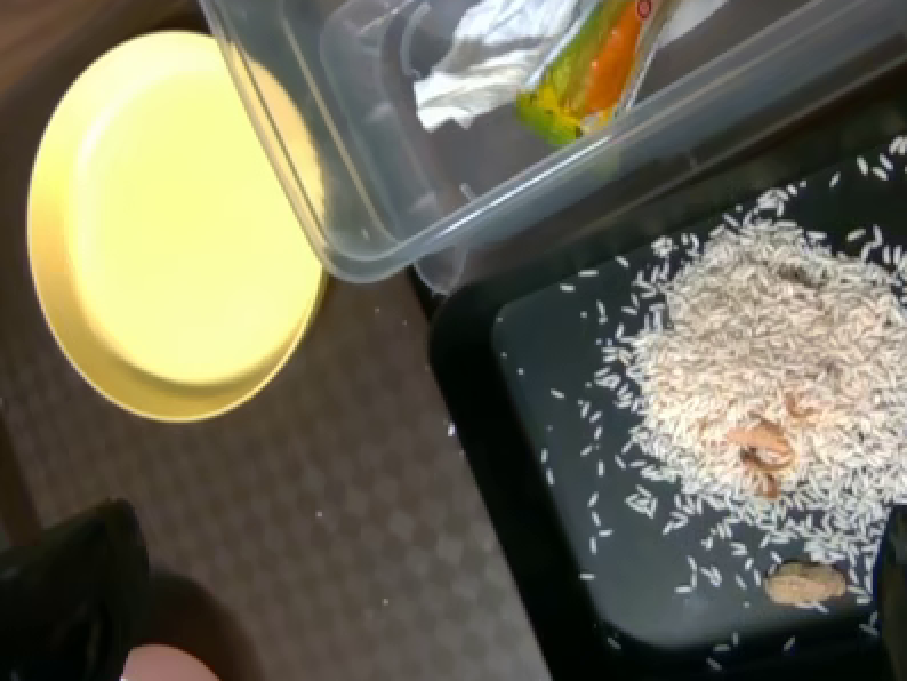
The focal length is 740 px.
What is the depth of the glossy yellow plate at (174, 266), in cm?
37.1
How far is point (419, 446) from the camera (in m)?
0.330
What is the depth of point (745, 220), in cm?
27.4
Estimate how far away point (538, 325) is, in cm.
30.7
